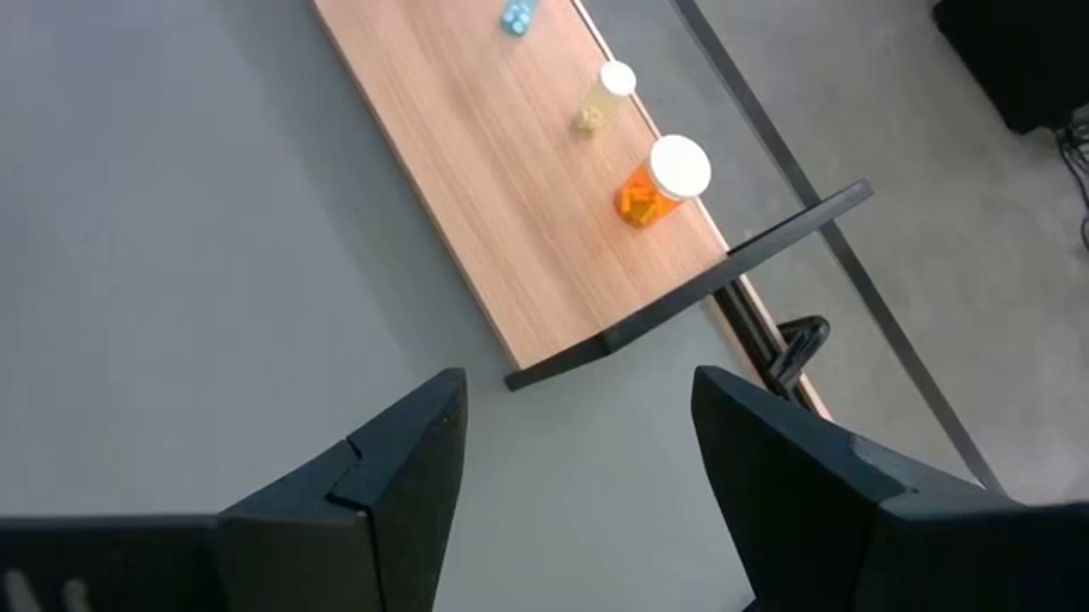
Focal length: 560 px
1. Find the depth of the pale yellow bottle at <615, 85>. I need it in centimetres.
37.4
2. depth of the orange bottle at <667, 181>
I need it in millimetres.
361
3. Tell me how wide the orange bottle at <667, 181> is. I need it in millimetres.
37
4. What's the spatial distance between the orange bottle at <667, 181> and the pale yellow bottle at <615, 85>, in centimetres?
7.6
